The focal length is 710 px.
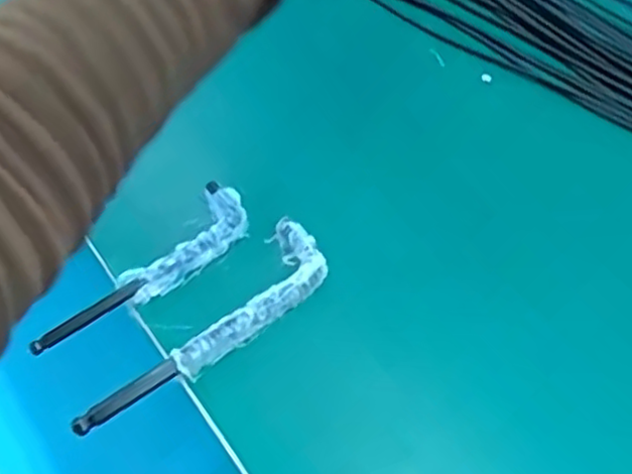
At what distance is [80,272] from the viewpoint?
0.441 meters

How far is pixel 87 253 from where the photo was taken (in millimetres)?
439

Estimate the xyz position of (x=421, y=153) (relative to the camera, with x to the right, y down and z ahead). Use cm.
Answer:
(7.9, -6.2, 52.9)

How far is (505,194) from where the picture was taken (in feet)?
1.737

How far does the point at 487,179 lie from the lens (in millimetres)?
530

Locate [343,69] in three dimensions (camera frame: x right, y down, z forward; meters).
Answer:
(0.020, -0.122, 0.514)

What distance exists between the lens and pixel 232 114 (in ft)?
1.577

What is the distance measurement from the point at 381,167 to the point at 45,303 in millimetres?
249

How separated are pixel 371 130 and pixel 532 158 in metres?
0.122

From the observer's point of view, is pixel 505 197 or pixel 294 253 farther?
pixel 505 197

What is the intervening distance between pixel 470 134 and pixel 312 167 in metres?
0.122

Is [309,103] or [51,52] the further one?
[309,103]

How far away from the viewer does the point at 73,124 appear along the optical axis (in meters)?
0.278

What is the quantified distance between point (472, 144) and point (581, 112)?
84 millimetres

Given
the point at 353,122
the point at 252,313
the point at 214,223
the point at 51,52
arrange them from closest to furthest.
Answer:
the point at 51,52 < the point at 252,313 < the point at 214,223 < the point at 353,122

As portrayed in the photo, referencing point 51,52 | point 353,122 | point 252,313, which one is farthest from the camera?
point 353,122

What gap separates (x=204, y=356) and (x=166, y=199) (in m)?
0.112

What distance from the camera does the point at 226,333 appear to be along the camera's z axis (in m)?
0.420

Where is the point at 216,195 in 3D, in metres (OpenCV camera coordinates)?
(-0.067, -0.028, 0.480)

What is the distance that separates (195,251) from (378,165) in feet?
0.512

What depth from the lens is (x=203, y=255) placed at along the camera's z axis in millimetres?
455

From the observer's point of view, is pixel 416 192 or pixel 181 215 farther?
pixel 416 192

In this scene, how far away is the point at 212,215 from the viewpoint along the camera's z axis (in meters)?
0.479
